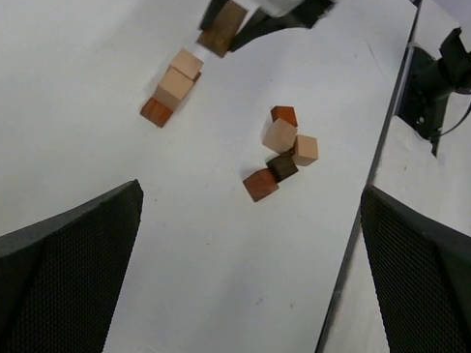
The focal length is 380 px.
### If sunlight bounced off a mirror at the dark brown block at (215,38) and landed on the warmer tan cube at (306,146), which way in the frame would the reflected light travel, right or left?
Right

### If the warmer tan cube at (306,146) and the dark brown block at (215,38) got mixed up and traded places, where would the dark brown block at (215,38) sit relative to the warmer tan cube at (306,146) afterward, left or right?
Right

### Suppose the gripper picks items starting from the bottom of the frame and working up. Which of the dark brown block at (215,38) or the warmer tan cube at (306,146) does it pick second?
The dark brown block

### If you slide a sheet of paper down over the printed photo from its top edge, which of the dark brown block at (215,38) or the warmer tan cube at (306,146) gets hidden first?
The dark brown block

